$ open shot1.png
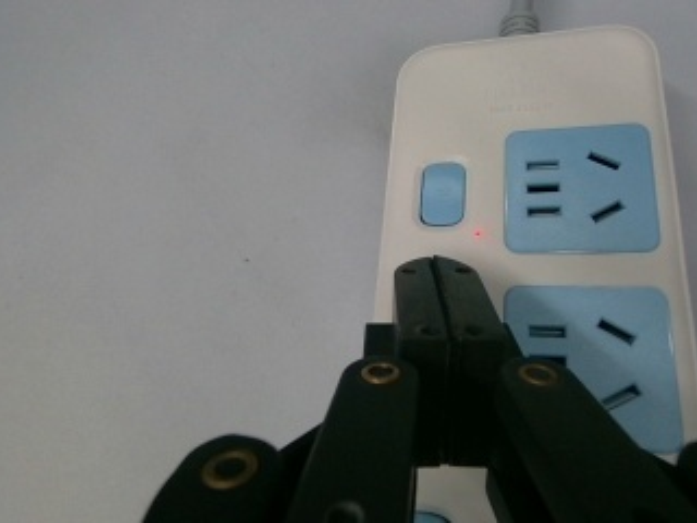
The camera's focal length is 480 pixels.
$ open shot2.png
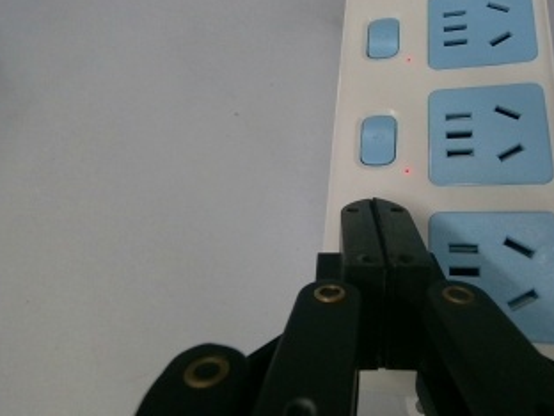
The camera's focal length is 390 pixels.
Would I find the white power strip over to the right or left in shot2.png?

Right.

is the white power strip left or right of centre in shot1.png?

Right.

